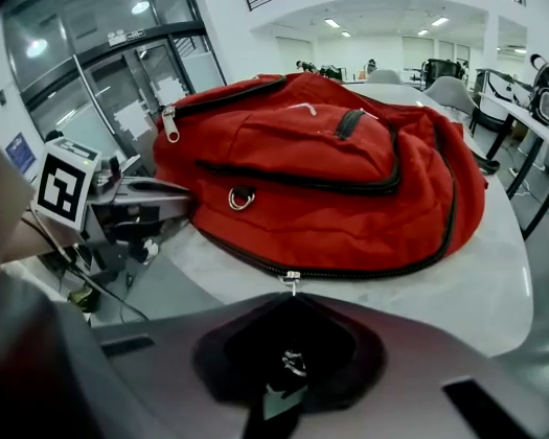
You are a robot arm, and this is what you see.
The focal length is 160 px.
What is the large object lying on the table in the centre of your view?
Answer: It is a red backpack.
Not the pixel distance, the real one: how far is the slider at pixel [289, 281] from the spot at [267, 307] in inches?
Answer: 1.6 inches
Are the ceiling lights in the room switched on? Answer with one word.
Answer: Yes
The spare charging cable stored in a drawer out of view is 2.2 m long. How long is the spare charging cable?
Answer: 2.2 m
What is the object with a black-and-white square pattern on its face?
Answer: It is a white block or cube with a fiducial marker on it.
